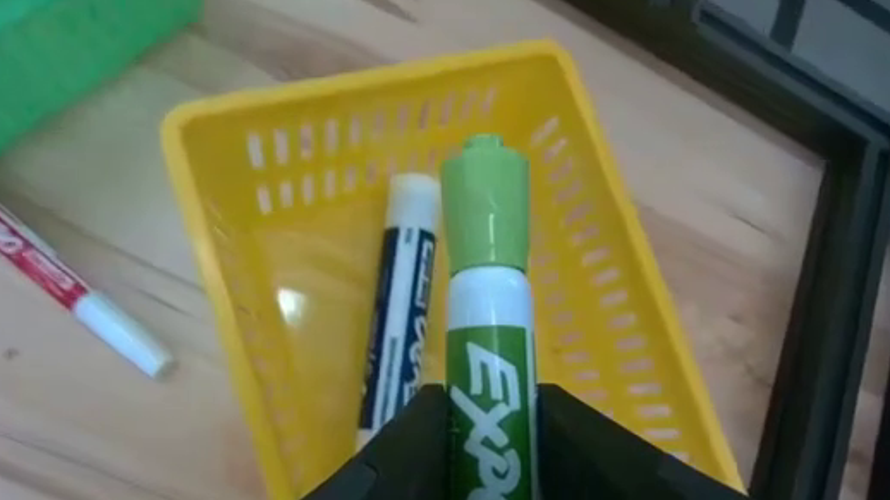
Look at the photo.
1. To widen the gap between the red marker at (24, 253) and the green marker at (487, 287) by nudging only the green marker at (487, 287), which side of the green marker at (487, 287) do you touch, right or left, in the camera's view?
left
2. If the true camera distance of the green marker at (487, 287) were mistakenly recorded as the distance of the red marker at (24, 253), would the recorded value for the red marker at (24, 253) be too low or too high?
too low
3. Suppose a depth-based mist overlay is applied to the picture. Which of the green marker at (487, 287) or the red marker at (24, 253) would be hidden less by the mist?
the green marker
4. Suppose a calibration error shifted a marker from the green marker at (487, 287) to the red marker at (24, 253). In which direction is the shift, right or left?
left
